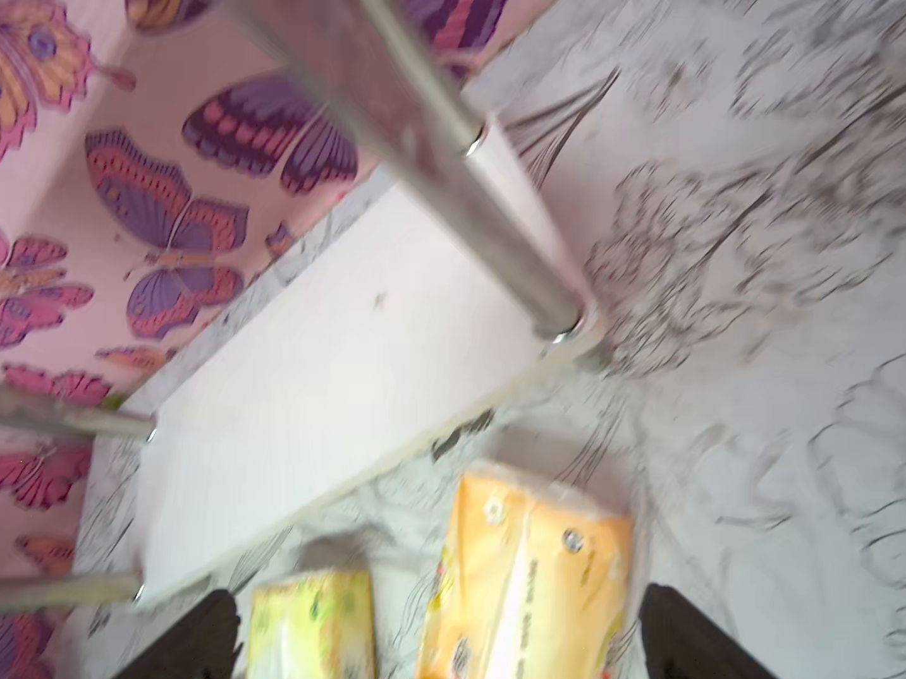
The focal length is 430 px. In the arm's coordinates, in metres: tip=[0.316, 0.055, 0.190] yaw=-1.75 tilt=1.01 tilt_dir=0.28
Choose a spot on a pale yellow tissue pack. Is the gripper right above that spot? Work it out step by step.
Pale yellow tissue pack: pixel (523, 619)
Where the gripper would land: (617, 590)
Gap right in the image ≈ -0.053 m
Gap up in the image ≈ -0.016 m
Image right, in the arm's axes = (cos(yaw), sin(yaw)) = (cos(-1.75), sin(-1.75)) = (-0.178, -0.984)
Image up, in the arm's axes = (-sin(yaw), cos(yaw)) = (0.984, -0.178)
Move = gap right * image right + gap up * image up = -0.053 * (-0.178, -0.984) + (-0.016) * (0.984, -0.178) = (-0.006, 0.055) m
Target = tip + move = (0.316, 0.055) + (-0.006, 0.055) = (0.310, 0.110) m
Length of the move = sqrt((-0.006)^2 + 0.055^2) = 0.055 m
Lined up (within 0.02 m)? 0.055 >= 0.02, so no
